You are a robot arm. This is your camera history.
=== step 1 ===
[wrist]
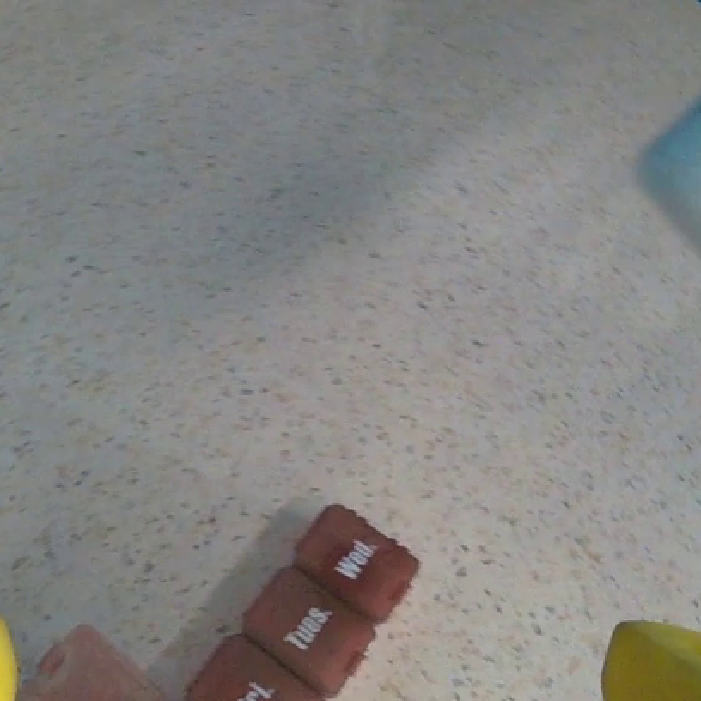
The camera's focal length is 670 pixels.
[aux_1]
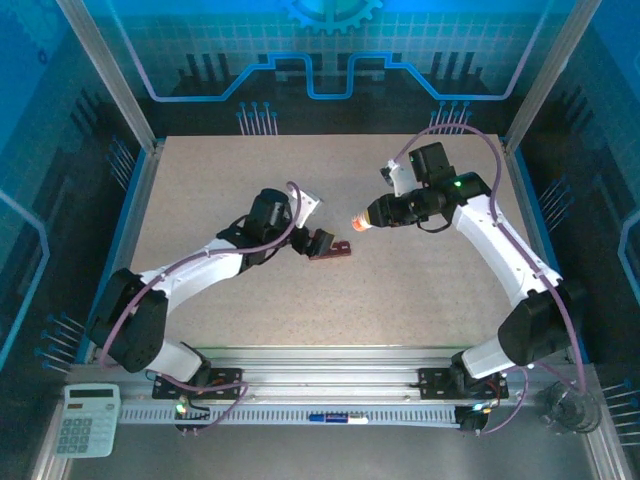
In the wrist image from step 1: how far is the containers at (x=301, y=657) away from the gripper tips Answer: approx 12.8 centimetres
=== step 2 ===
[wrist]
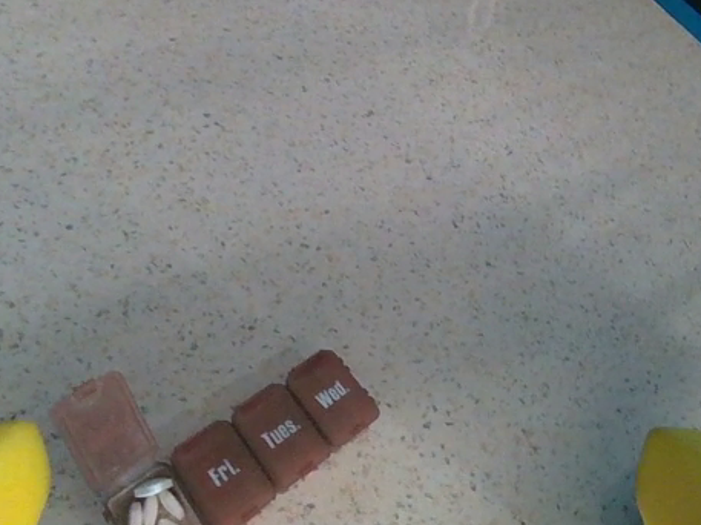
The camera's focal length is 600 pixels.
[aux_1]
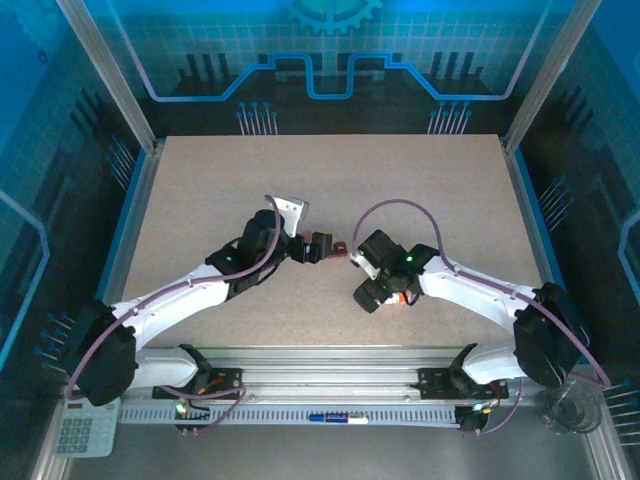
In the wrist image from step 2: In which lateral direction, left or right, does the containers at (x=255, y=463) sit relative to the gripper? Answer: Should be left.
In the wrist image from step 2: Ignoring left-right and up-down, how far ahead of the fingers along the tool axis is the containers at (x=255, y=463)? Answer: The containers at (x=255, y=463) are 10.5 centimetres ahead.
